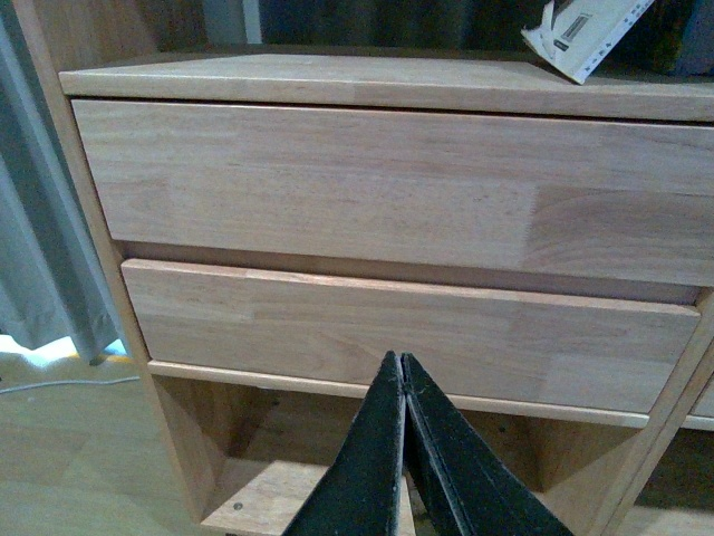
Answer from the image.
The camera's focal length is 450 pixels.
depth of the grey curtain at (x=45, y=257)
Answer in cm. Looks like 101.1cm.
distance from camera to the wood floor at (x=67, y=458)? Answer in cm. Somewhere near 91.0cm.
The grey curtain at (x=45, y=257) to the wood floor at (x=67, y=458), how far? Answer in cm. Straight line: 44.6cm.
